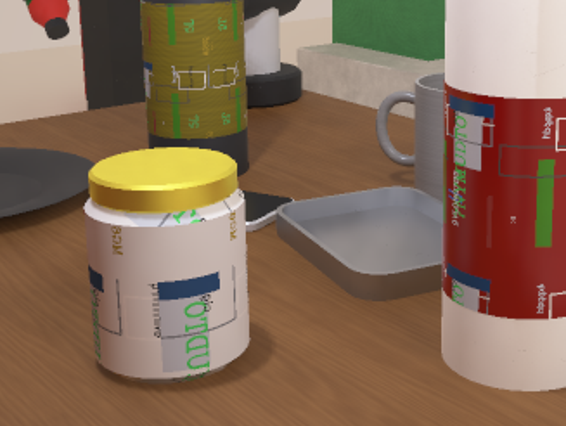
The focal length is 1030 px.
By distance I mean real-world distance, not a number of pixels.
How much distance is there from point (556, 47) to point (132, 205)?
0.224 metres

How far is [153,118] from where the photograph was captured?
90.5 centimetres

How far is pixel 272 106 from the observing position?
118.3 centimetres

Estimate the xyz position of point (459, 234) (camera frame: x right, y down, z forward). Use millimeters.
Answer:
(91, 11, 531)

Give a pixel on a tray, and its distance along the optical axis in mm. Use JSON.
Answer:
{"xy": [369, 239], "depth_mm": 748}

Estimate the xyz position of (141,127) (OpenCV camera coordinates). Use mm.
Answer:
(-149, -91, 1107)

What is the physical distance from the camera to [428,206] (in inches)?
31.14

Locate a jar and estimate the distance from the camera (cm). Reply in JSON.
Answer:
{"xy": [167, 264], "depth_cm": 53.5}

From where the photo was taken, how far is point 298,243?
73.4cm

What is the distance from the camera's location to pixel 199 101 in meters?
0.883

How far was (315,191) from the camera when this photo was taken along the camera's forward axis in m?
0.874

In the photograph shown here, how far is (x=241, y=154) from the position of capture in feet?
3.022

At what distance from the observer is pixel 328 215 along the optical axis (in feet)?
2.628

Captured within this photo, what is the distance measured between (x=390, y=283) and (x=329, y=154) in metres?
0.349

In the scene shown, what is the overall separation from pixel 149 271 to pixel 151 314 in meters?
0.024
